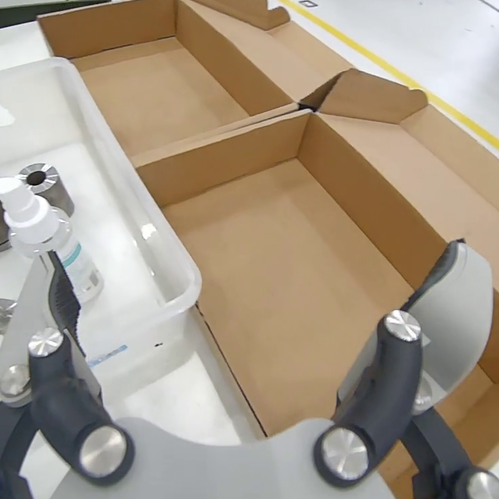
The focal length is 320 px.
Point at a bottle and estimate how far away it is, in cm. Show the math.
Pixel: (41, 227)
Edge pixels: (29, 257), (65, 213)
Apparent size = √((65 - 29)² + (257 - 213)²) = 57 px
True size ≈ 3.7 cm
Distance from the camera = focal length × true size / apparent size = 320 × 3.7 / 57 = 20.8 cm
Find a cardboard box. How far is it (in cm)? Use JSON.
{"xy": [311, 222], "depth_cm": 35.8}
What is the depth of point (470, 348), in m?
0.079
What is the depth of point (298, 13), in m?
2.110
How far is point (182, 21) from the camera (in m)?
0.508
